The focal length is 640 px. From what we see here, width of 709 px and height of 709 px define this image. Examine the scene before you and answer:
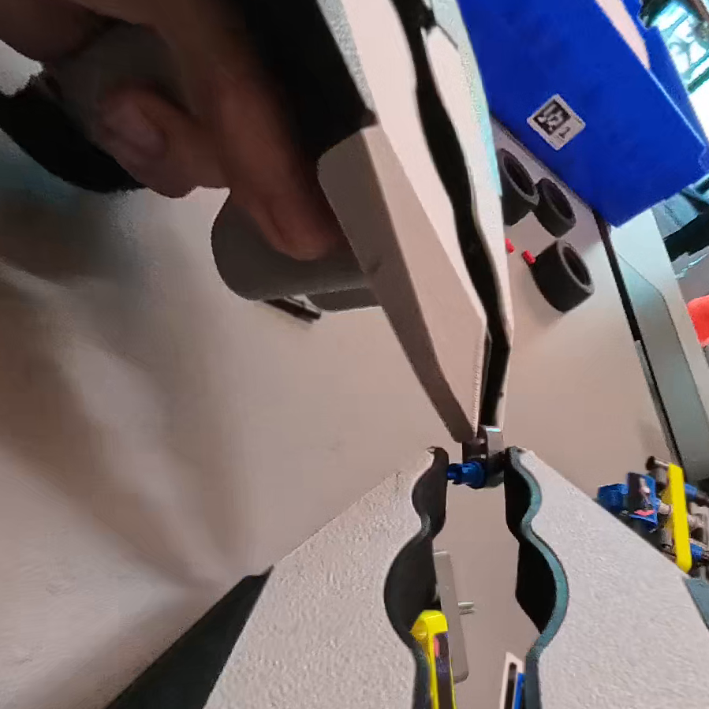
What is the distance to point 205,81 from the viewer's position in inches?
5.91

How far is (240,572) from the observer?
0.186m

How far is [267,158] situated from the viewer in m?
0.146

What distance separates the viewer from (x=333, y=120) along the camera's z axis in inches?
5.24

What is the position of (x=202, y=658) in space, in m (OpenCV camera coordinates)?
(-0.019, 0.039, 0.078)

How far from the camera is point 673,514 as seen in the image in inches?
9.89

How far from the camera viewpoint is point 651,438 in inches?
17.07

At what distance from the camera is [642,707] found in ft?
0.201

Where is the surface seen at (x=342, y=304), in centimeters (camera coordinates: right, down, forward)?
(-0.1, -1.1, 18.9)

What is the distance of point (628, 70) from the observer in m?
0.499

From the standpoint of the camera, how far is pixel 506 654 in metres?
0.229
